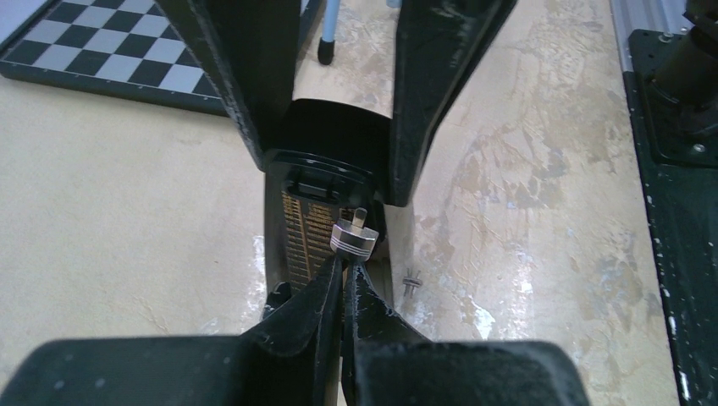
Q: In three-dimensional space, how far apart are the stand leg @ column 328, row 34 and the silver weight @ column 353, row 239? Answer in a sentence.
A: Going straight from the stand leg @ column 328, row 34 to the silver weight @ column 353, row 239 covers 33.1 cm.
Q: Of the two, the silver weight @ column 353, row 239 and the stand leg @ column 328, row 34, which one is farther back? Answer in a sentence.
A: Between the silver weight @ column 353, row 239 and the stand leg @ column 328, row 34, the more distant from the lens is the stand leg.
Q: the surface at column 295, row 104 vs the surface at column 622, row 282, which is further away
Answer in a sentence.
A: Of the surface at column 295, row 104 and the surface at column 622, row 282, the camera is farther from the surface at column 622, row 282.
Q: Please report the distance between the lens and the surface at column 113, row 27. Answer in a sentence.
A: Relative to the camera, the surface at column 113, row 27 sits at a depth of 40.9 cm.
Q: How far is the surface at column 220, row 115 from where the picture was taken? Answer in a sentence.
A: Relative to the camera, the surface at column 220, row 115 sits at a depth of 36.5 cm.
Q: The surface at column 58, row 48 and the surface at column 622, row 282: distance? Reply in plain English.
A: Straight-line distance, the surface at column 58, row 48 to the surface at column 622, row 282: 60.1 cm.
